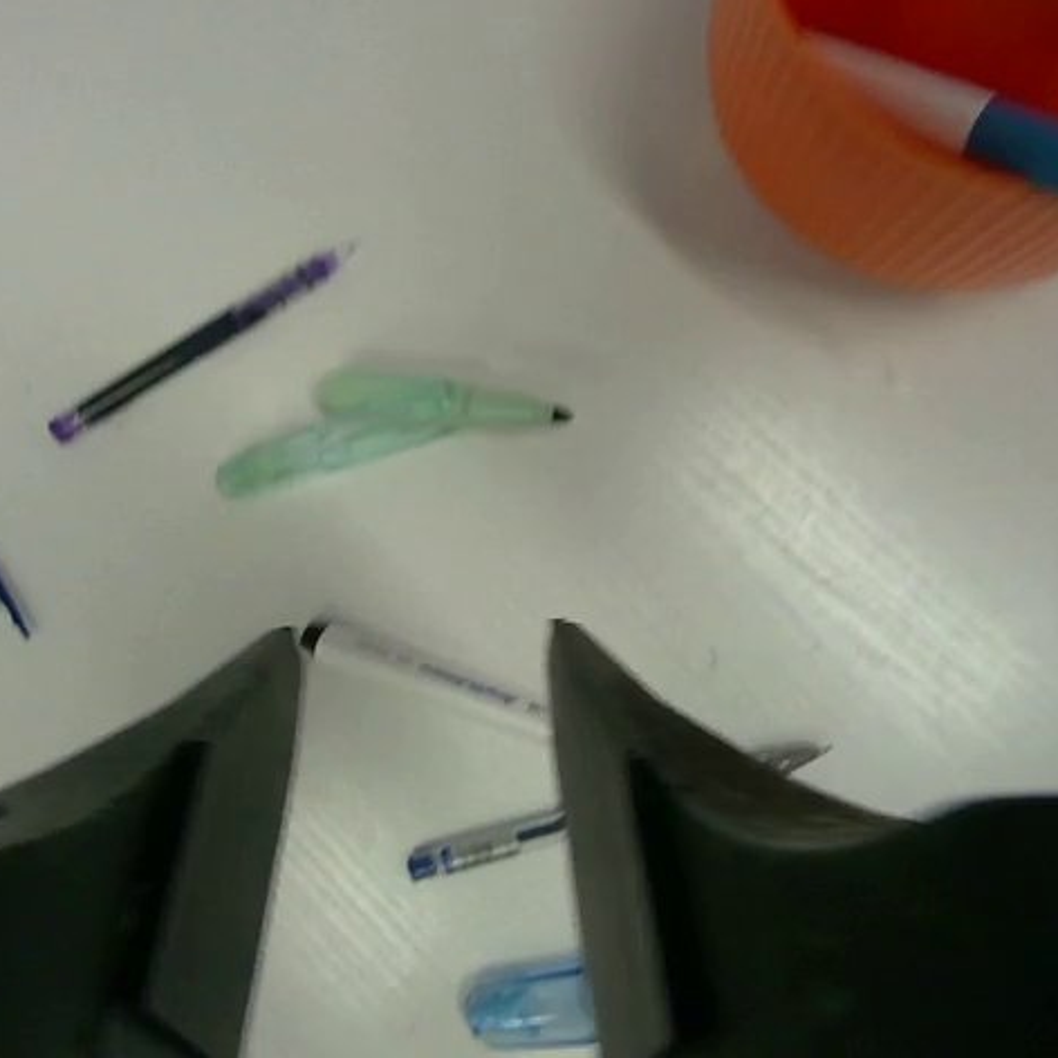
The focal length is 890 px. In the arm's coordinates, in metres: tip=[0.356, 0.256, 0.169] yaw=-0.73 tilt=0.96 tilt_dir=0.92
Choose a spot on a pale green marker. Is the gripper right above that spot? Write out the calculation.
Pale green marker: at (368, 395)
Where the gripper would land: (490, 620)
Offset right in the picture ~ -0.039 m
Offset up in the picture ~ 0.074 m
Picture right, in the arm's axes = (cos(yaw), sin(yaw)) = (cos(-0.73), sin(-0.73)) = (0.745, -0.667)
Picture up, in the arm's axes = (-sin(yaw), cos(yaw)) = (0.667, 0.745)
Move = offset right * picture right + offset up * picture up = -0.039 * (0.745, -0.667) + 0.074 * (0.667, 0.745) = (0.020, 0.081) m
New position = tip + move = (0.356, 0.256) + (0.020, 0.081) = (0.376, 0.337) m
Distance to move = sqrt(0.020**2 + 0.081**2) = 0.083 m
Lined up (within 0.02 m)? 0.083 >= 0.02, so no
